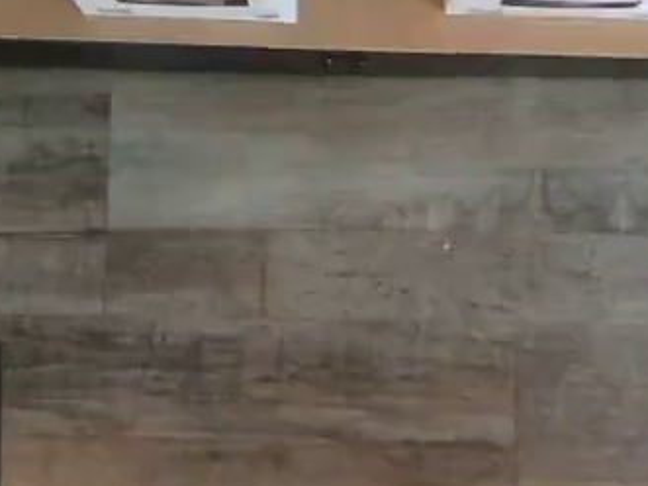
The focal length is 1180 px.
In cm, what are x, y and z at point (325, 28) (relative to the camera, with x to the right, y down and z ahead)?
(0.1, -11.9, 65.1)

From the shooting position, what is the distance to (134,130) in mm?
719

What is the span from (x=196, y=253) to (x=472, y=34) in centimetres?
21.0

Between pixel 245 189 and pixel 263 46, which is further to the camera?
pixel 245 189

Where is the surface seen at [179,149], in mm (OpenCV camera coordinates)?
(-89, -57, 718)

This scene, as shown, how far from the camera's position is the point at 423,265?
2.332ft

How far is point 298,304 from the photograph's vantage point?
0.710 meters

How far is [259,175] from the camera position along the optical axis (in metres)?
0.717

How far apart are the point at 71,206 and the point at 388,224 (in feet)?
0.636

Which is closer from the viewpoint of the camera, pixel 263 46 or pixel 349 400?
pixel 263 46

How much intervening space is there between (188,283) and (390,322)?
0.124 meters

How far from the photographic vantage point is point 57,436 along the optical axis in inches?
27.76

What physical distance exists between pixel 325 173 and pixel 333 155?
0.012 m

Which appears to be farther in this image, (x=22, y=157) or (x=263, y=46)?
(x=22, y=157)

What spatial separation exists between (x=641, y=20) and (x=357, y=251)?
208mm

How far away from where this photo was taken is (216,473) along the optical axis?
2.306 ft

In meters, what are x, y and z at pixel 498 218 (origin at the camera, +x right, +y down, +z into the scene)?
(0.105, -0.015, 0.713)

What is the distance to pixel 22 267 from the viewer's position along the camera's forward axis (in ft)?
2.336

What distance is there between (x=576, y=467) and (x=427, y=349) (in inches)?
4.28

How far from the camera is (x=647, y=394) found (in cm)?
70.4

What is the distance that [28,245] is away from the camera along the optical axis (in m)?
0.713
